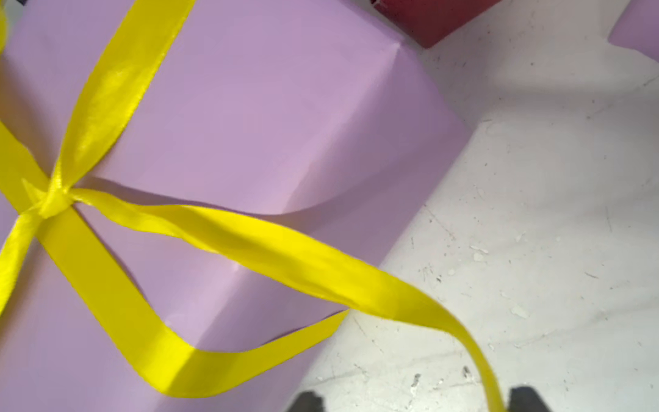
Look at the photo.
the yellow ribbon at (238, 233) distance from viewpoint = 6 inches
viewer distance to the knot at (51, 197) = 7 inches
the big lilac box at (245, 75) z distance from camera = 6 inches
the spot at (126, 202) depth = 7 inches
depth of the spot at (214, 141) = 6 inches
